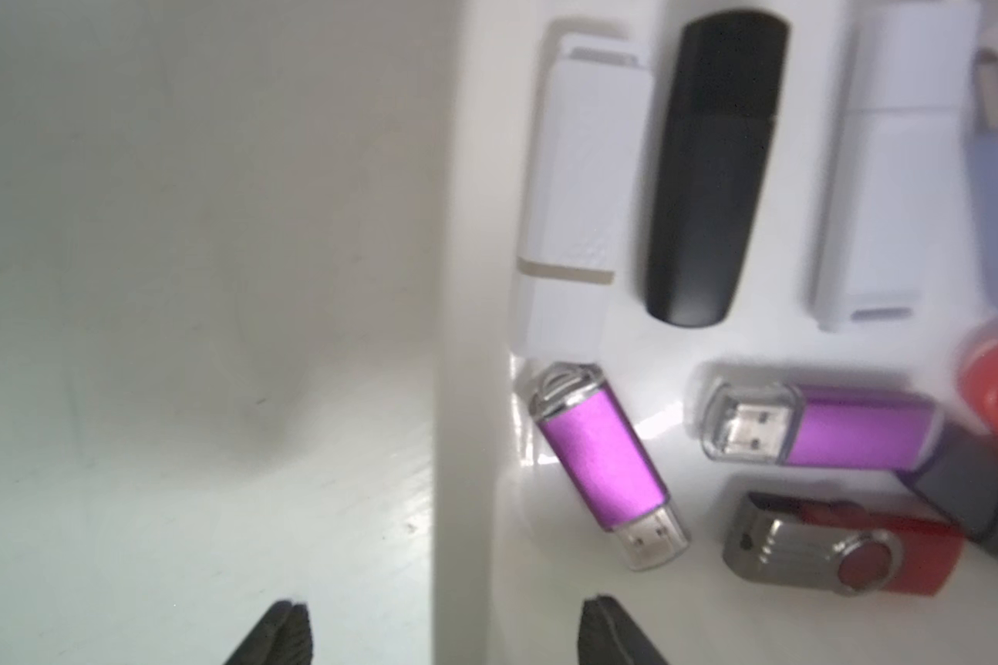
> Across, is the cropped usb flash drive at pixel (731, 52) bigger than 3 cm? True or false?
false
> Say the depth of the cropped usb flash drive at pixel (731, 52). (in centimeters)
~8.9 cm
